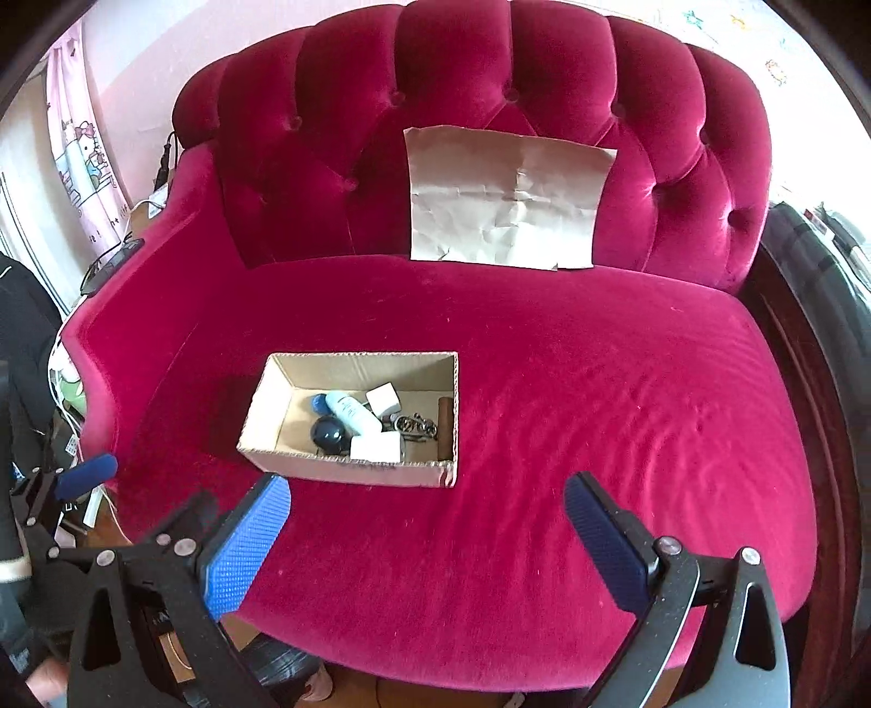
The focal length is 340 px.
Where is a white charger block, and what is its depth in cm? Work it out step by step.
Location: (379, 446)
Opposite edges: (350, 444), (403, 447)
Span in the image = √((403 - 350)² + (447 - 444)²) = 53 px
Real span ≈ 5.4 cm
Distance from the camera = focal length × real span / span in the image = 340 × 5.4 / 53 = 34.6 cm
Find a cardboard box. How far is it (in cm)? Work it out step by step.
Location: (273, 438)
Opposite edges: (346, 482), (349, 352)
Span in the image = √((349 - 346)² + (482 - 352)²) = 130 px
Real span ≈ 13.3 cm
Distance from the camera = focal length × real span / span in the image = 340 × 13.3 / 130 = 34.8 cm
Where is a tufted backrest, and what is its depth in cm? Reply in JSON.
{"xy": [304, 116], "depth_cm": 41.8}
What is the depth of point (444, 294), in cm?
48.3
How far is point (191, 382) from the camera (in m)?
0.428
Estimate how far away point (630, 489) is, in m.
0.305
